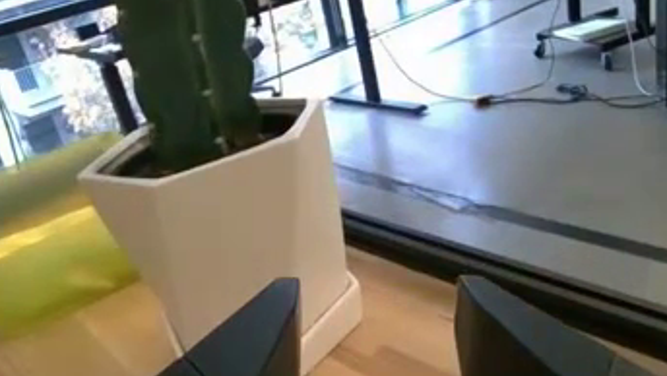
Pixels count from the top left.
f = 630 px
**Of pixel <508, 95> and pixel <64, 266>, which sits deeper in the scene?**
pixel <508, 95>

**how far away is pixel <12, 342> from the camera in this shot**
47 cm

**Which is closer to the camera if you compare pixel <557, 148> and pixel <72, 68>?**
pixel <557, 148>

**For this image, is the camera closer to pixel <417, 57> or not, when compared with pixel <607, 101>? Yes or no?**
no

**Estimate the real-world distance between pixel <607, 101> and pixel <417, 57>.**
156 cm

